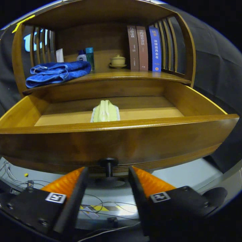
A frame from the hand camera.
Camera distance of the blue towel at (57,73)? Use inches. Approximately 9.4 inches
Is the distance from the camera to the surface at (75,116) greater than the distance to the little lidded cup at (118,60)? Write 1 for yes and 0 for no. 0
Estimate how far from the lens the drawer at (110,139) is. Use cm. Approximately 11.4 centimeters
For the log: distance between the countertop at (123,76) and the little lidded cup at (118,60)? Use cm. Approximately 25.6 centimeters
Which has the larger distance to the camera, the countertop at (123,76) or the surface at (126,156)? The countertop at (123,76)
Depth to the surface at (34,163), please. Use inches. Approximately 5.1 inches
